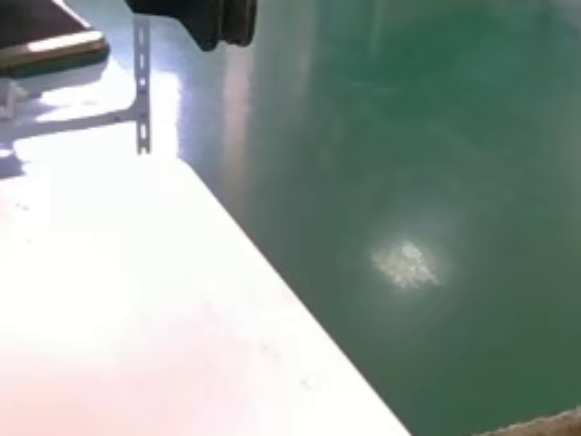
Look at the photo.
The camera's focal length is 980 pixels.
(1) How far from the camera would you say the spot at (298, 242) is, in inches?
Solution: 88.2 in.
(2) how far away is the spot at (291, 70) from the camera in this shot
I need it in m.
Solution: 2.987 m.
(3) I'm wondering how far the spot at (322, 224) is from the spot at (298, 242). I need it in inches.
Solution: 3.8 in.
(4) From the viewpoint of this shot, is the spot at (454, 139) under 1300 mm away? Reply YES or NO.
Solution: NO.
